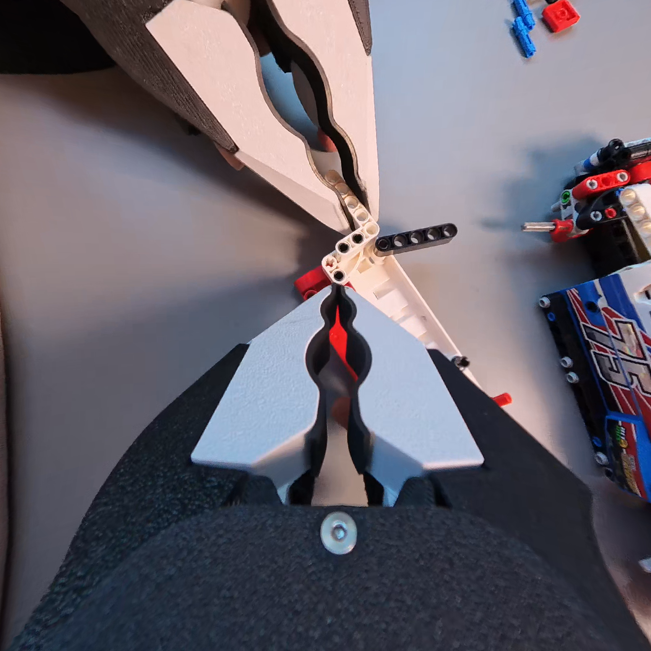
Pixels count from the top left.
The range from the camera to the spot at (520, 99) is 173 millimetres.
Checking the spot at (205, 405) against the spot at (49, 525), the one with less depth is the spot at (205, 405).
The spot at (529, 187) appears at a camera distance of 167 millimetres.
Relative to the camera, the spot at (630, 522) sits at a depth of 145 millimetres.
Judging by eye, the spot at (572, 67) is 175 millimetres from the camera.
